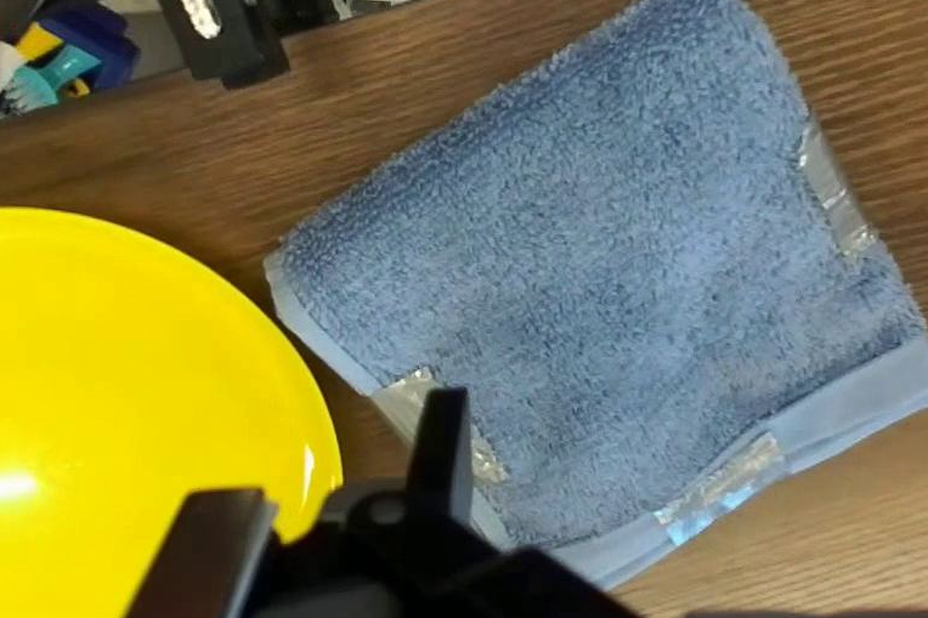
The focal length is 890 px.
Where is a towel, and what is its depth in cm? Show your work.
Pixel: (606, 260)
Edge pixels: (478, 103), (736, 505)
Span in pixels = sqrt((736 - 478)**2 + (505 - 103)**2) = 478 px
Actual span ~ 15.0 cm
Distance from the camera = focal length * actual span / span in pixels = 890 * 15.0 / 478 = 27.9 cm
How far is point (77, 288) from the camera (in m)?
0.279
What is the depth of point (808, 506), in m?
0.328
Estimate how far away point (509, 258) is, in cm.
25.5
